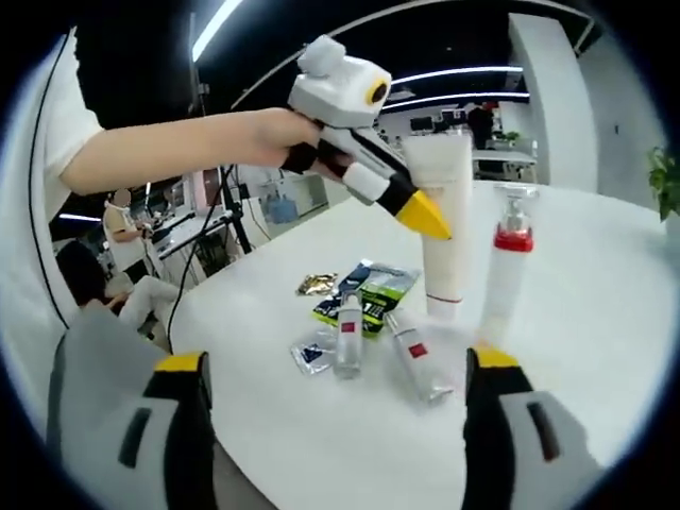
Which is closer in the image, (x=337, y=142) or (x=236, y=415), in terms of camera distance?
(x=337, y=142)

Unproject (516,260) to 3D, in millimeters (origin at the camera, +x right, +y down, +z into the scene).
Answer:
(142, 5, 135)

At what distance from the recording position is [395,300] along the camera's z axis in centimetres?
29.9

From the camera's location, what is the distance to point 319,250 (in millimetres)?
527

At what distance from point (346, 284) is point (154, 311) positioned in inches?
55.04

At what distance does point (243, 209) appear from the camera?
78.61 inches

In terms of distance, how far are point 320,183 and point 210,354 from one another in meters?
3.984

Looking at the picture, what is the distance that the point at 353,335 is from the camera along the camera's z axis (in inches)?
8.89

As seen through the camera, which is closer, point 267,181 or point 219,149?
point 219,149

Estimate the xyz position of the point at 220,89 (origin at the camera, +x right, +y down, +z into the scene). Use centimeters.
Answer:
(-211.4, -296.3, 278.2)

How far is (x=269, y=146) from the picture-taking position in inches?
7.25

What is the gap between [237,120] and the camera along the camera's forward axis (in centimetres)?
16.6

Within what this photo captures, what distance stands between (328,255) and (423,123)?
5623mm

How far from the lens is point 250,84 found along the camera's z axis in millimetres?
2940

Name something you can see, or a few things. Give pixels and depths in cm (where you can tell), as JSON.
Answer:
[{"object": "broad white table", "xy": [595, 319]}, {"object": "clear sachet", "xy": [313, 353]}, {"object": "gold sachet", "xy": [316, 283], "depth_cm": 39.5}, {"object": "tall white tube", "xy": [446, 266], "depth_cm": 18.2}, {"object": "red-collared bottle", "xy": [507, 278], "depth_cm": 14.6}, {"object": "green-and-black packet", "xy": [373, 289], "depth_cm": 33.2}]

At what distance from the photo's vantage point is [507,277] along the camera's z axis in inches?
5.75

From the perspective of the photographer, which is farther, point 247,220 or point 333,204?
point 333,204

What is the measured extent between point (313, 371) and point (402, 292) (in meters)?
0.166
